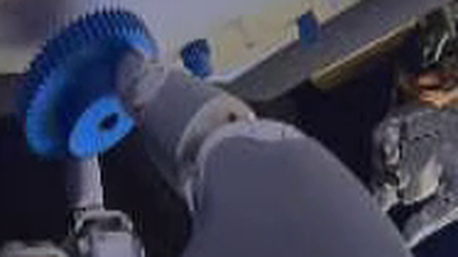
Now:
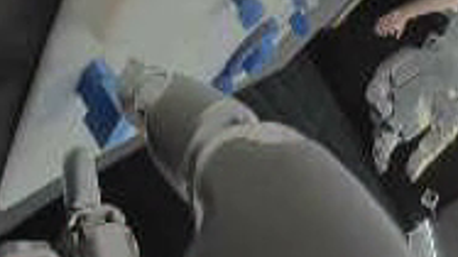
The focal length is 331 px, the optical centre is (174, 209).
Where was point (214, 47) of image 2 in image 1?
out of view
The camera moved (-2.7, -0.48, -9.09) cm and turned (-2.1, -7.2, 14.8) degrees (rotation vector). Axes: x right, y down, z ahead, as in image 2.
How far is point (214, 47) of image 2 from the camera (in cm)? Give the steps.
Match in image 1: out of view, so can't triangulate
Estimated depth ≈ 23.1 cm
